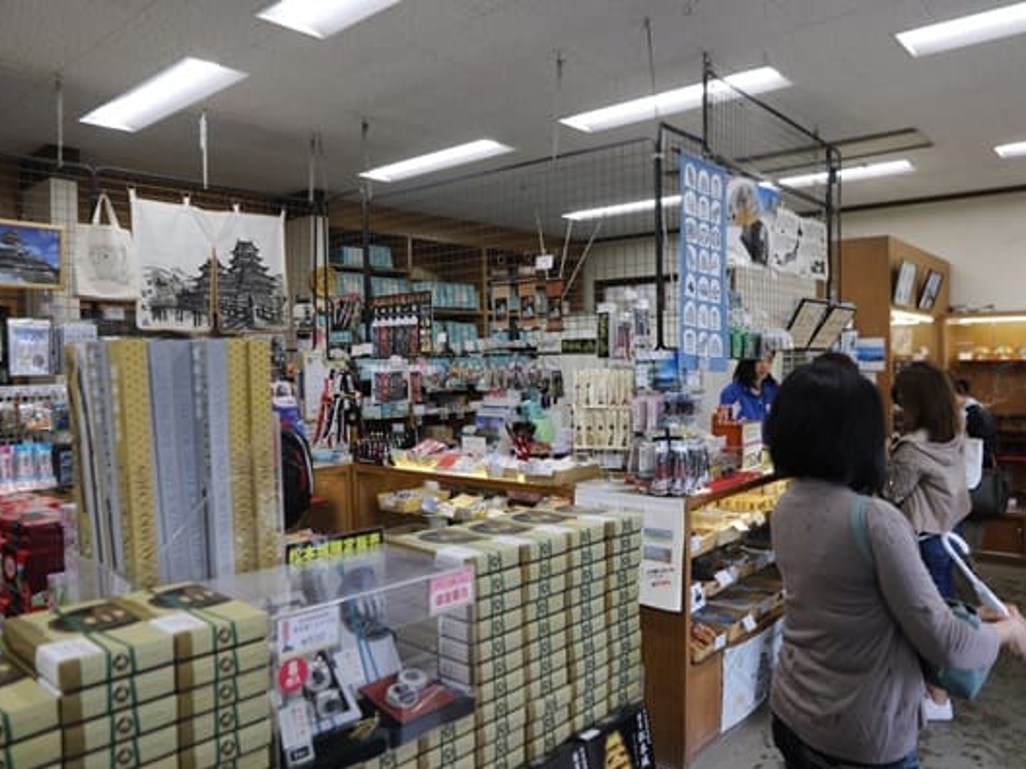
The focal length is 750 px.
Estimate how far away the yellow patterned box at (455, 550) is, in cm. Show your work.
Edges: (389, 537), (518, 565)
Physical span ≈ 23.9 cm
Span in the image = √((518 - 389)² + (565 - 537)²) = 132 px
Distance from the camera = focal length × physical span / span in the image = 750 × 23.9 / 132 = 135.8 cm
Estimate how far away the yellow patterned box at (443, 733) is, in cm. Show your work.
Edges: (418, 745), (474, 722)
Physical span ≈ 10.0 cm
Span in the image = √((474 - 418)² + (745 - 722)²) = 61 px
Distance from the camera = focal length × physical span / span in the image = 750 × 10.0 / 61 = 123.0 cm
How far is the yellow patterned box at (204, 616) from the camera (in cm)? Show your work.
Edges: (120, 596), (267, 650)
Physical span ≈ 20.6 cm
Span in the image = √((267 - 120)² + (650 - 596)²) = 157 px
Distance from the camera = focal length × physical span / span in the image = 750 × 20.6 / 157 = 98.4 cm
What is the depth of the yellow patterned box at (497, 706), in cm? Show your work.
Edges: (476, 717), (525, 692)
Physical span ≈ 9.7 cm
Span in the image = √((525 - 476)² + (717 - 692)²) = 55 px
Distance from the camera = focal length × physical span / span in the image = 750 × 9.7 / 55 = 132.3 cm
